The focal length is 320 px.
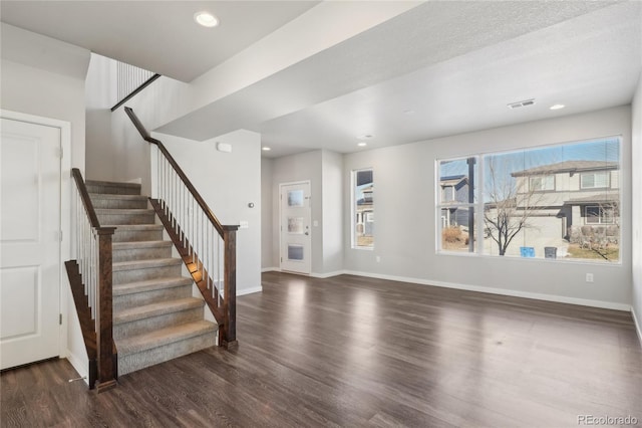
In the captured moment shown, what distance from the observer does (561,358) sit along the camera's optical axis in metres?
2.92

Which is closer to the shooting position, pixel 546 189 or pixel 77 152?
pixel 77 152

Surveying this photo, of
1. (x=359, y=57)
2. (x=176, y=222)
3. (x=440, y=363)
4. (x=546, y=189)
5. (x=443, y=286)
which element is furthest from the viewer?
(x=443, y=286)

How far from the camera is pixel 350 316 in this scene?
13.6 ft

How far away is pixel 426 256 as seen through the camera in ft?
20.1

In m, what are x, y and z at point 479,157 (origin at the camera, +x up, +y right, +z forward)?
(0.99, 2.77, 5.62)

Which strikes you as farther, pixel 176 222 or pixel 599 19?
pixel 176 222

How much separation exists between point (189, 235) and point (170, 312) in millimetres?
1371

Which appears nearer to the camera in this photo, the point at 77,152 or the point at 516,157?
the point at 77,152

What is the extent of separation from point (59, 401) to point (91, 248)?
1.10 metres

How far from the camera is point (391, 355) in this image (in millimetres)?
2984

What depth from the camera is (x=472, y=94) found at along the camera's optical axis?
386 centimetres

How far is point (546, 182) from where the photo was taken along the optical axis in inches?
197

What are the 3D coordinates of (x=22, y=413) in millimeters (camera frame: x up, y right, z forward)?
(-1300, -1949, 2107)

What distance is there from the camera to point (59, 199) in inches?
118

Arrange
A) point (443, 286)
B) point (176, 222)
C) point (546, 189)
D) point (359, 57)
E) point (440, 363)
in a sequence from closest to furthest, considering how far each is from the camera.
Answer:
point (359, 57) → point (440, 363) → point (176, 222) → point (546, 189) → point (443, 286)

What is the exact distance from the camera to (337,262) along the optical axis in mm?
7309

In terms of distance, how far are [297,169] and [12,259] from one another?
5289 mm

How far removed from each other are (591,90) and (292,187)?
543 cm

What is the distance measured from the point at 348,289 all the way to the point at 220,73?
13.2ft

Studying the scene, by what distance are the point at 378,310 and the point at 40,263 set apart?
12.2ft

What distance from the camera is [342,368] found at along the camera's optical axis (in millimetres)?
2732

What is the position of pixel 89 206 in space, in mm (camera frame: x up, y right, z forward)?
(63, -1940, 2707)
